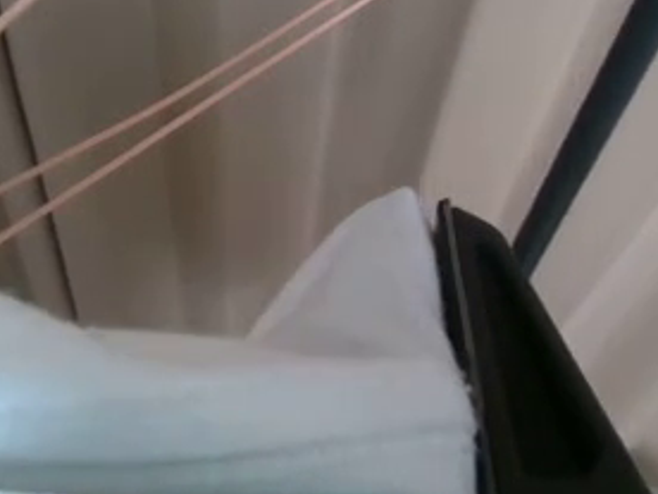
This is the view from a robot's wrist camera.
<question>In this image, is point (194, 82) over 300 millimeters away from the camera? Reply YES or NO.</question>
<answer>YES.</answer>
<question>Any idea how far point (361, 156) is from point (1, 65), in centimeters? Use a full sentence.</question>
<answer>The Euclidean distance from point (361, 156) to point (1, 65) measures 34.7 centimeters.</answer>
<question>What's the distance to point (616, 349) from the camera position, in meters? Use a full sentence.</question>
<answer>Relative to the camera, point (616, 349) sits at a depth of 1.025 meters.</answer>
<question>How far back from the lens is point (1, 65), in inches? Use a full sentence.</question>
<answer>Point (1, 65) is at a depth of 27.6 inches.</answer>
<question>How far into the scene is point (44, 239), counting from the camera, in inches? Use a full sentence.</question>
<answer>Point (44, 239) has a depth from the camera of 35.5 inches.</answer>
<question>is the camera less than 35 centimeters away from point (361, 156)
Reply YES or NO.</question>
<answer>NO.</answer>
